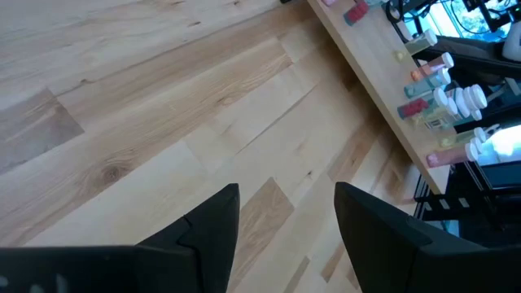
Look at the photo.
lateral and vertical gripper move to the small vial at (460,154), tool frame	Right 28 centimetres / down 8 centimetres.
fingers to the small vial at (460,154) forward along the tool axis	27 centimetres.
